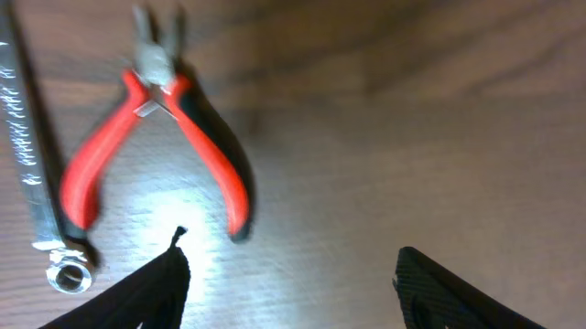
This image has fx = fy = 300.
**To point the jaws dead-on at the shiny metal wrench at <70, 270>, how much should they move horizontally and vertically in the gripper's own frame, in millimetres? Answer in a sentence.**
The sideways and vertical offset from the gripper's axis to the shiny metal wrench at <70, 270> is 111 mm left and 40 mm down.

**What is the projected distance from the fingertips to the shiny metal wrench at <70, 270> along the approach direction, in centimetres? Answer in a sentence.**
Only counting the approach direction, the shiny metal wrench at <70, 270> is forward of the fingertip plane by 3.9 cm.

